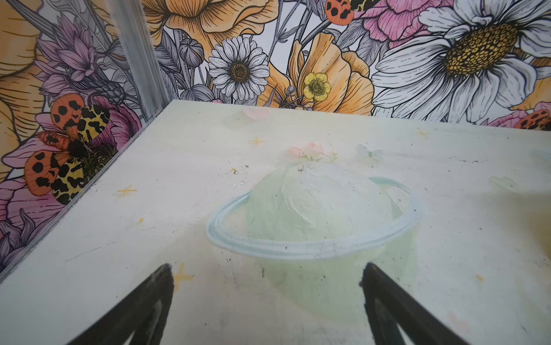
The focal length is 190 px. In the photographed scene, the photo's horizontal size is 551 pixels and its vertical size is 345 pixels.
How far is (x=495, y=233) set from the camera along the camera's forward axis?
23.6 centimetres

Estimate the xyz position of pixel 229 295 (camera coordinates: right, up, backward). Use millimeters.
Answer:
(-38, -110, -178)

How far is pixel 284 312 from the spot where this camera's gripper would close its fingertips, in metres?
0.103

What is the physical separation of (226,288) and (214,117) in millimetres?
307

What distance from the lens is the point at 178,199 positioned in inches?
9.94

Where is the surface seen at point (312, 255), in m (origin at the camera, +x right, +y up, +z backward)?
(0.046, -0.088, -0.208)

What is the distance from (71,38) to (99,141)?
0.145m

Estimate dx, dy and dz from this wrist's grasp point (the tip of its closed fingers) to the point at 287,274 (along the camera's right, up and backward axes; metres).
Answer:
(0.018, -0.049, -0.099)

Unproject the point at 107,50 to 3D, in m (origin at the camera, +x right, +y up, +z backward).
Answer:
(-0.287, 0.193, -0.341)

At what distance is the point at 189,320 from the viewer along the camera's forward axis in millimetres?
163

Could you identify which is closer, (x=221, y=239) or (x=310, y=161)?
(x=221, y=239)

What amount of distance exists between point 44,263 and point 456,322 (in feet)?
1.276

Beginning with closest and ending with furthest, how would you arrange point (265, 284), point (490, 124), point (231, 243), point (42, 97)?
point (265, 284), point (231, 243), point (42, 97), point (490, 124)

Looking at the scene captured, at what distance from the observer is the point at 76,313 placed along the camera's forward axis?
0.535 ft

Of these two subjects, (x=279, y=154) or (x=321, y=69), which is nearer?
(x=279, y=154)

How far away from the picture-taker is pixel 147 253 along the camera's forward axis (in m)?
0.201

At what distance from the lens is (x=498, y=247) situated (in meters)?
0.223

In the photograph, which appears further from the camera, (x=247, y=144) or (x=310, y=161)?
(x=247, y=144)

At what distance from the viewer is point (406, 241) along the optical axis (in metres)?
0.223

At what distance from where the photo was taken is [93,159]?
0.331m

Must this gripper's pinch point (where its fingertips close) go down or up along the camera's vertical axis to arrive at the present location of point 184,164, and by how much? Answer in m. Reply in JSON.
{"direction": "up", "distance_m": 0.055}

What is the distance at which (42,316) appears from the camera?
161 mm

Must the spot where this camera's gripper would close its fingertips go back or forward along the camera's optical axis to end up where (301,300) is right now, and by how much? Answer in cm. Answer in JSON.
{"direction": "forward", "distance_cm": 8.3}

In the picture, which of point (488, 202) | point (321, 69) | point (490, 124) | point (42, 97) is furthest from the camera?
point (490, 124)

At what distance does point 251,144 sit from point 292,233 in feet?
0.561

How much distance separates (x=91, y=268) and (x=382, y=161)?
0.401m

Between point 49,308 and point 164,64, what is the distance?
42.4cm
